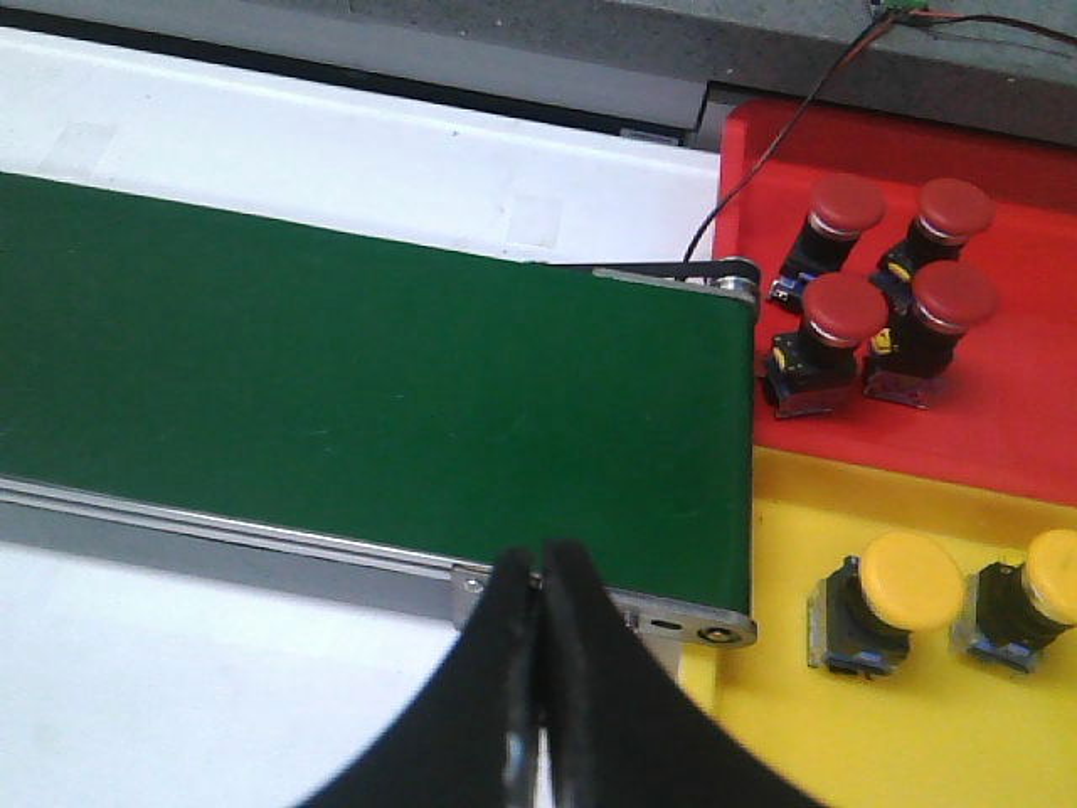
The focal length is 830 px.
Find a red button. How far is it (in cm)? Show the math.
Location: (954, 209)
Edges: (919, 207), (993, 207)
Size in pixels = 993 - 919 = 74 px
Real size ≈ 3.5 cm
Depth = focal length × real size / size in pixels = 830 × 3.5 / 74 = 39.3 cm
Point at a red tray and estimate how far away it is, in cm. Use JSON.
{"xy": [1000, 433], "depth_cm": 42.9}
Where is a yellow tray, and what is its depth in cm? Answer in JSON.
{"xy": [954, 731], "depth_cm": 34.5}
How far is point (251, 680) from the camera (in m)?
0.342
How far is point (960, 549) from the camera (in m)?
0.392
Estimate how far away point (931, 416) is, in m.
0.432
